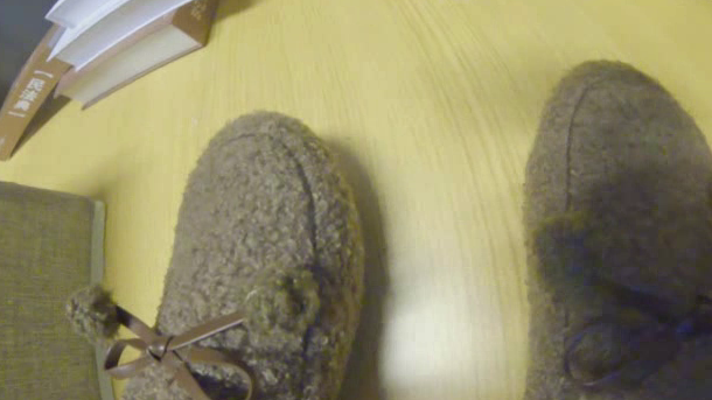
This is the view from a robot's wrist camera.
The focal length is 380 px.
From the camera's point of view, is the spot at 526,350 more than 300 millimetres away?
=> nope
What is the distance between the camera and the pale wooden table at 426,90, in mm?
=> The pale wooden table at 426,90 is at a depth of 195 millimetres.
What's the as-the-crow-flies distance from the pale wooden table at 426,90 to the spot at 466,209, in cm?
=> Straight-line distance, the pale wooden table at 426,90 to the spot at 466,209: 7.8 centimetres.
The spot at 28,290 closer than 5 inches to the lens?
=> nope
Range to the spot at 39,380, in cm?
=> From the lens, the spot at 39,380 is about 14.7 centimetres away.
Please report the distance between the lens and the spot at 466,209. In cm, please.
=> The spot at 466,209 lies at roughly 16.6 centimetres from the camera.
